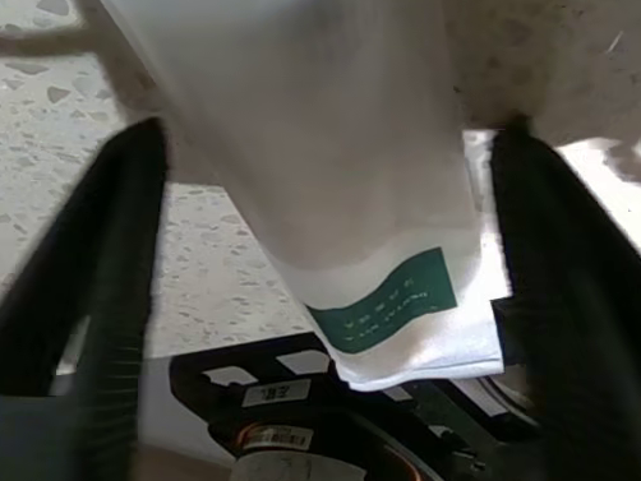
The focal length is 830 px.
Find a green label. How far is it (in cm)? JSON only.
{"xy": [416, 291], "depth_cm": 15.9}
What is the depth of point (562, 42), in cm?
10.6
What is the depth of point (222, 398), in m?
0.410
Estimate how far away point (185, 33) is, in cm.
8.6
